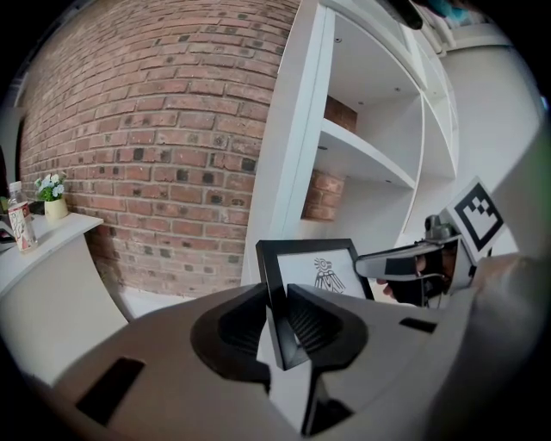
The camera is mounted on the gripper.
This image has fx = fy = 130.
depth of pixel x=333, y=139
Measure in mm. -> 131
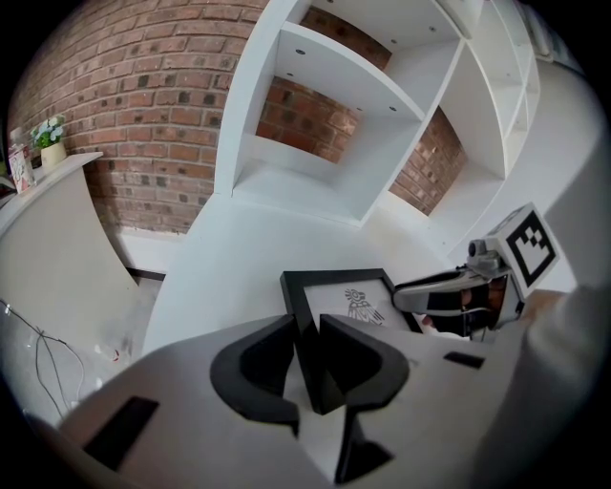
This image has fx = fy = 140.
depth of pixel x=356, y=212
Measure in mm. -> 319
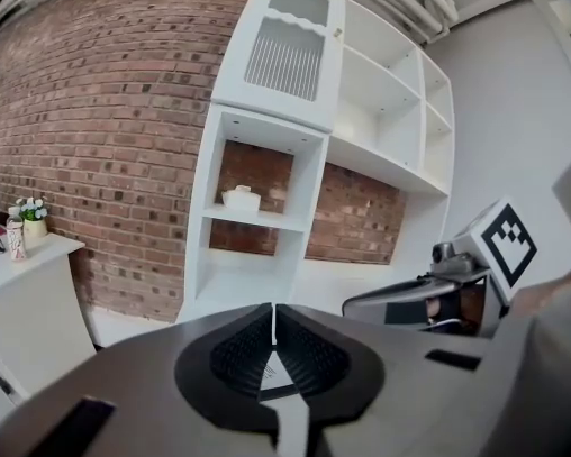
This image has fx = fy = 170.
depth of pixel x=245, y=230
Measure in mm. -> 721
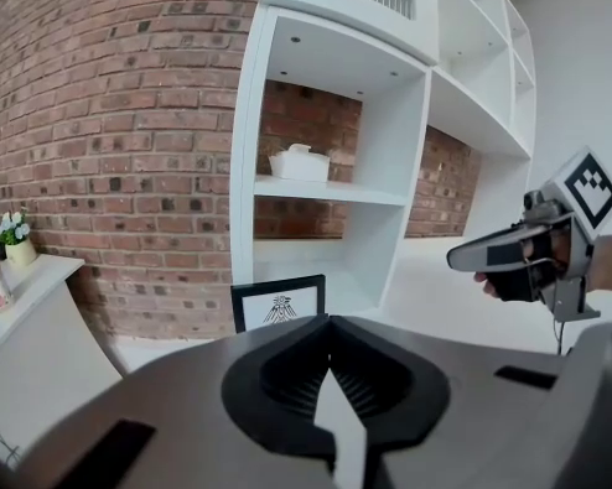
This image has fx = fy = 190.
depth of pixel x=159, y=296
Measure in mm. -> 585
